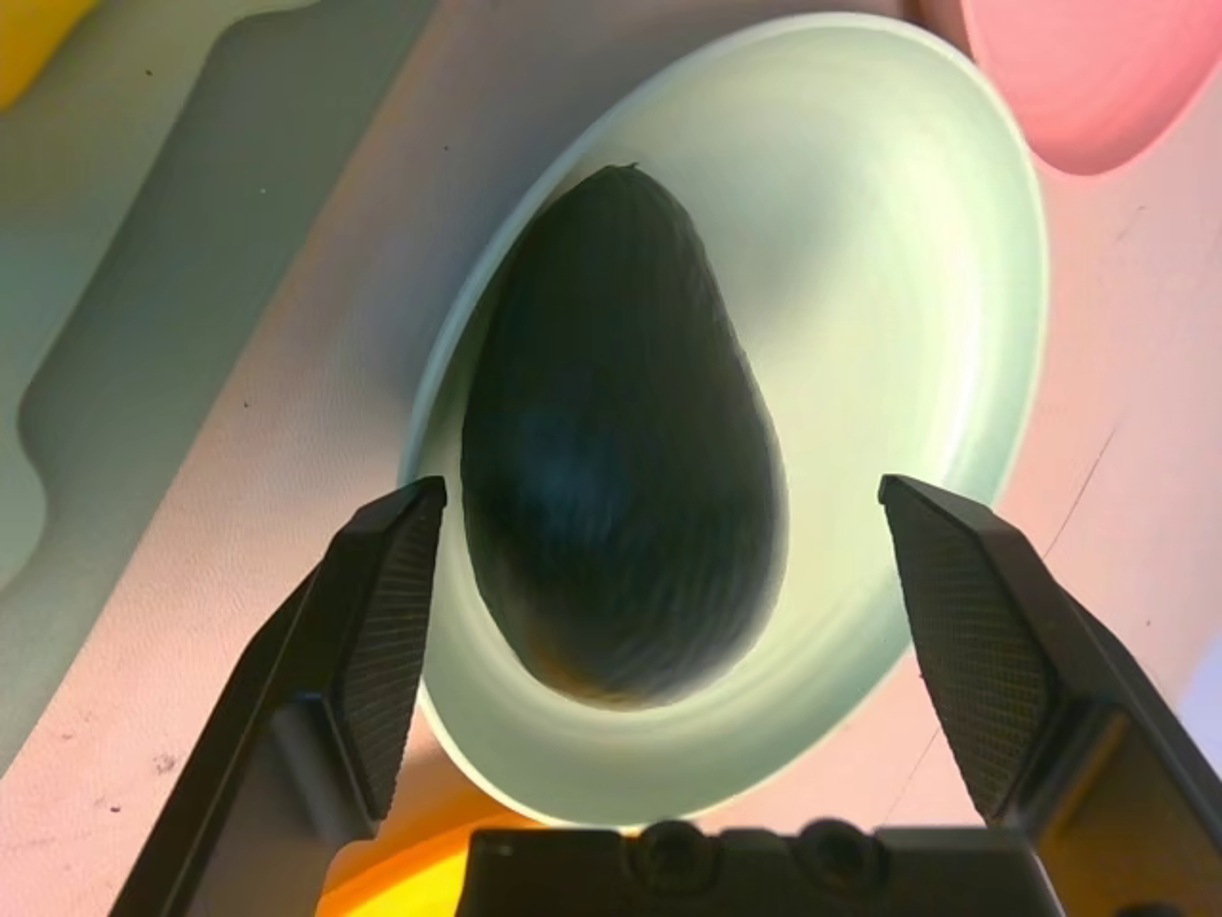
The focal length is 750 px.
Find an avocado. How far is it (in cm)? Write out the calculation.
Location: (621, 459)
Opposite edges: (463, 505), (757, 387)
Size in pixels = sqrt((757 - 463)^2 + (505 - 387)^2) = 317 px
Actual size ≈ 5.7 cm
Depth = focal length * actual size / size in pixels = 750 * 5.7 / 317 = 13.5 cm
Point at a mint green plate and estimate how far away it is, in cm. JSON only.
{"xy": [898, 323], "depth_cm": 21.1}
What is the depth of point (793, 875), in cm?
6.0
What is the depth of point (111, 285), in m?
0.11
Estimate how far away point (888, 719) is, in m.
0.30
